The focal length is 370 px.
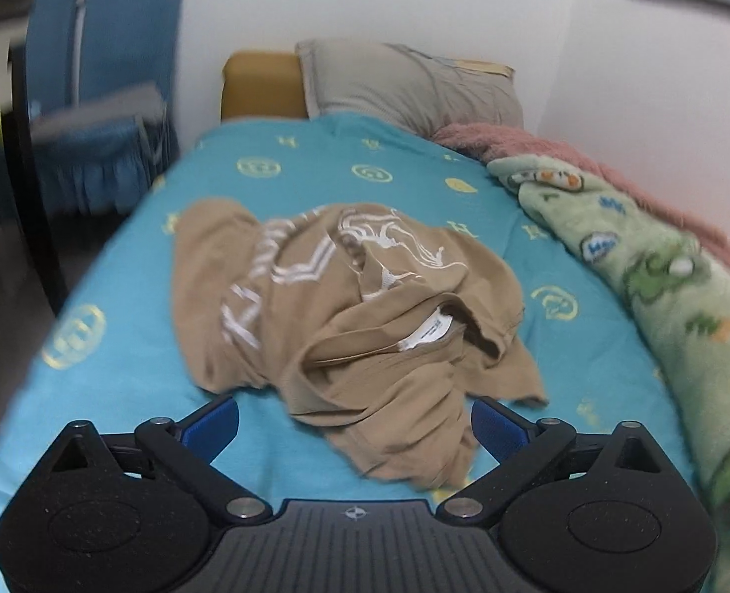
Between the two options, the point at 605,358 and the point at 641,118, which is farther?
the point at 641,118

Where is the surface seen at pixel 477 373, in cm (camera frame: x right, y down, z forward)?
(9.2, 6.2, 28.9)

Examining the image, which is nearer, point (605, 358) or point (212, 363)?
point (212, 363)

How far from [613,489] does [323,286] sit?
0.821ft

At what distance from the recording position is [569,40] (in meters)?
0.962

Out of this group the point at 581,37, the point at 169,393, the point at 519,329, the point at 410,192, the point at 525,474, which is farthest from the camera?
the point at 581,37

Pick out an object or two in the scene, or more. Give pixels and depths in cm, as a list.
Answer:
- teal bedsheet [119,282]: 32.9 cm
- crumpled tan T-shirt [354,312]: 26.3 cm

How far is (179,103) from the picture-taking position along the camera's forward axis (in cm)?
101.3

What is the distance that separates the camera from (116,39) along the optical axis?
769 mm

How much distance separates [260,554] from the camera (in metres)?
0.045

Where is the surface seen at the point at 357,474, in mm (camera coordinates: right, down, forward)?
(-4, 116, 222)

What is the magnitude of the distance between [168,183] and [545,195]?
68.7 centimetres

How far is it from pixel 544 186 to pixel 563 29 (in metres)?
0.893

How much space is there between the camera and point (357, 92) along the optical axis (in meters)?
0.869

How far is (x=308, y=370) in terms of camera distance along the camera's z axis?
250 millimetres

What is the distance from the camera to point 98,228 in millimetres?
1020

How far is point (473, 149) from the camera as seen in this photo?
34.82 inches

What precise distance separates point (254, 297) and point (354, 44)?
3.083 ft
